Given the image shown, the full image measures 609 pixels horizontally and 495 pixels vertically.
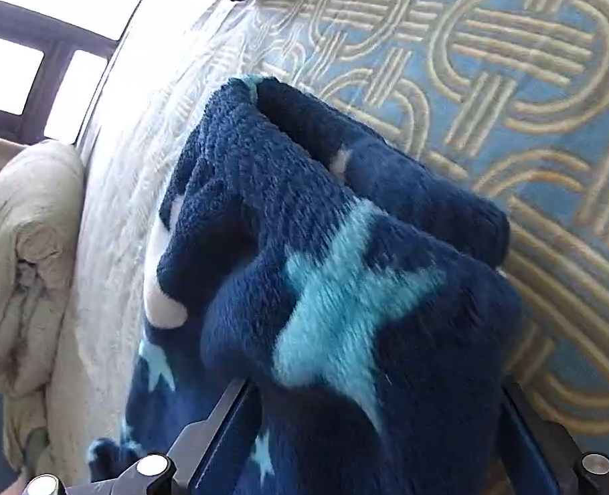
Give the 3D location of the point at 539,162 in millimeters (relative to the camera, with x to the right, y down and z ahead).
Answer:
(67, -26, 104)

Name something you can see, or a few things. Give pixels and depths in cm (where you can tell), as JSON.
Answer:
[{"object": "pants", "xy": [344, 312], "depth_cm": 8.7}, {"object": "rolled duvet", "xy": [10, 259]}]

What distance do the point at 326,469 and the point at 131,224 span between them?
0.452m

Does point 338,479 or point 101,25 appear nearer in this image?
point 338,479

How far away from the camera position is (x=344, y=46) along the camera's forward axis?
200mm

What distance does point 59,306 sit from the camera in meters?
0.915

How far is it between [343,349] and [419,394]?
0.019 metres

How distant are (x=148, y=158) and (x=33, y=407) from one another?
1.057m

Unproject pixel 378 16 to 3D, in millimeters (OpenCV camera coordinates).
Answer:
(33, -118, 183)

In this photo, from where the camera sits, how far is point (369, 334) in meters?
0.083

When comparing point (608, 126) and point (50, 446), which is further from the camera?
point (50, 446)

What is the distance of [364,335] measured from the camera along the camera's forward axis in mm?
83

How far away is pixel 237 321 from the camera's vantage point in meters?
0.105

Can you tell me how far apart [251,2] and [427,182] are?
34.3 centimetres

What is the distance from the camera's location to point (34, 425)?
997 mm

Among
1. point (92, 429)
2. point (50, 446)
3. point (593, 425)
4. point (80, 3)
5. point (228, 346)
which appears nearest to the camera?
point (593, 425)

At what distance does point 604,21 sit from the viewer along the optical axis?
9.1cm

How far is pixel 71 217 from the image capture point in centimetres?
93.3
